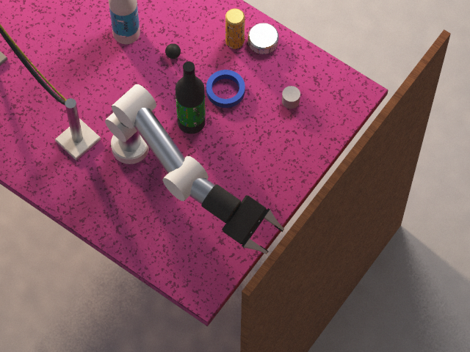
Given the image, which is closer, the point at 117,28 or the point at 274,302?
the point at 274,302

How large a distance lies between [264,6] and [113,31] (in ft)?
3.59

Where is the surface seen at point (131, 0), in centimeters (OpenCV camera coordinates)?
(-27.5, -47.0, 400.4)

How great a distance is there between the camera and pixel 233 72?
4.11 meters

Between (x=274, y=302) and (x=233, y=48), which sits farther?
(x=233, y=48)

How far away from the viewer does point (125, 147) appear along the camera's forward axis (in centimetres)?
397.2

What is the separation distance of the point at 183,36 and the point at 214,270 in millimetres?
711

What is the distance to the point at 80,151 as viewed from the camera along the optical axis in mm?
4013

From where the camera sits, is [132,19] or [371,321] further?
[371,321]

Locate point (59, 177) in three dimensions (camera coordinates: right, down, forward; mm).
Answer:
(-467, 3, 3997)

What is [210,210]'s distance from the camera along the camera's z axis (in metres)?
3.69

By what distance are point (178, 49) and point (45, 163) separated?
48.4 cm

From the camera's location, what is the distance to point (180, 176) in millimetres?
3678

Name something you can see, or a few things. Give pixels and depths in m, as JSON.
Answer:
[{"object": "bottle", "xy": [190, 101], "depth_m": 3.888}]

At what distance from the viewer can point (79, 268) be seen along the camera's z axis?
4717mm

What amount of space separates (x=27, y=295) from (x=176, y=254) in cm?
93.4

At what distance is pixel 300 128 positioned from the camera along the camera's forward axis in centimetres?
406.3

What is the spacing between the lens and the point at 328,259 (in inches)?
158.22
